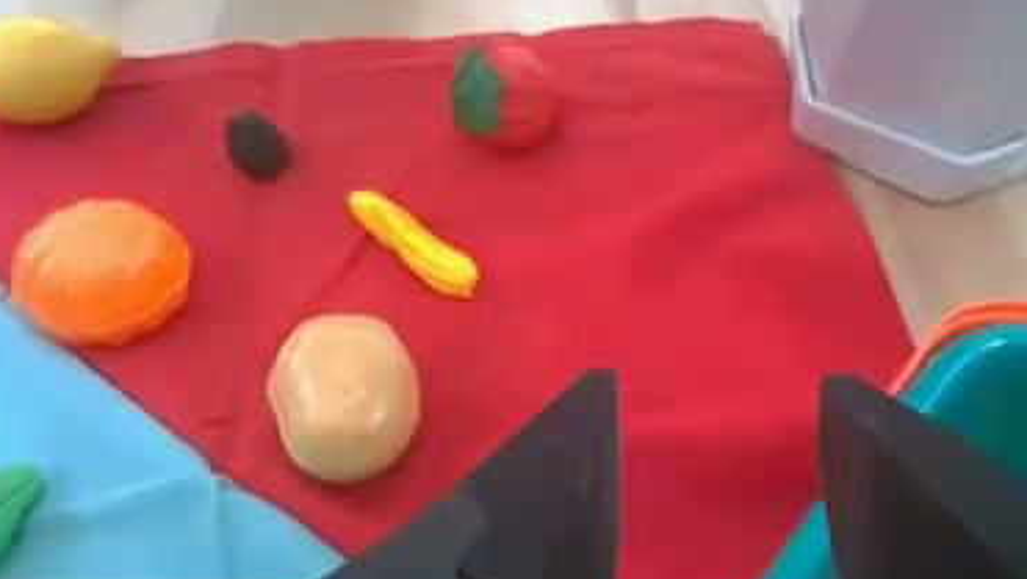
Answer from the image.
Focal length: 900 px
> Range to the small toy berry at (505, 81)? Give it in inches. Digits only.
13.7
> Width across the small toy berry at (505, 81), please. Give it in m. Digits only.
0.041
